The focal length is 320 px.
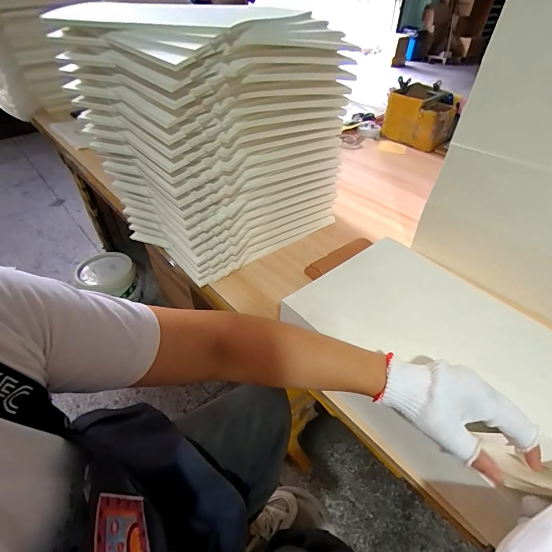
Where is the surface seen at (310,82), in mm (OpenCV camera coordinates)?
(59, -314, 527)

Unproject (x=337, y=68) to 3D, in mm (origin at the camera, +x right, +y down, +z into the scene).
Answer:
(107, -357, 554)

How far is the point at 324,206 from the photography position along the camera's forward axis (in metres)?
0.757

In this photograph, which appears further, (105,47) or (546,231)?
(546,231)

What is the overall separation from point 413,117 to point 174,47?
1030 mm

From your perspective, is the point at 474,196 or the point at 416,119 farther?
the point at 416,119

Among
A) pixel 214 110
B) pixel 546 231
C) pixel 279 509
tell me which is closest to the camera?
pixel 214 110

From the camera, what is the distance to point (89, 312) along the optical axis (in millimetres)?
271

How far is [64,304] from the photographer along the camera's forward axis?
0.258 meters

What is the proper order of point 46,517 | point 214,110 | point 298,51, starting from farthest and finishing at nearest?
point 298,51
point 214,110
point 46,517

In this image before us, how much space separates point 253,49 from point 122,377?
41.9 centimetres

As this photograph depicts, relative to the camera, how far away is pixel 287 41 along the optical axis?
18.27 inches

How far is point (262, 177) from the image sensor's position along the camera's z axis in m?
0.587

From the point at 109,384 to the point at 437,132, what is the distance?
1.228 meters

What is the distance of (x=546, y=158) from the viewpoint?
0.496m

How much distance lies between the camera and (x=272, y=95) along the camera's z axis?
1.619 ft

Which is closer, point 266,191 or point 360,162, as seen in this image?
point 266,191

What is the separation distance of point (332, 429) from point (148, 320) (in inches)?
43.70

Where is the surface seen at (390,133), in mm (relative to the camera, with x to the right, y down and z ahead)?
(447, -548, 1227)

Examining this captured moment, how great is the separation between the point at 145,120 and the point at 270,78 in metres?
0.187

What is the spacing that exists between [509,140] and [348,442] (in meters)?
1.119

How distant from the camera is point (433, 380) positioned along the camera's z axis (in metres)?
0.317

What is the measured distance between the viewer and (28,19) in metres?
1.113
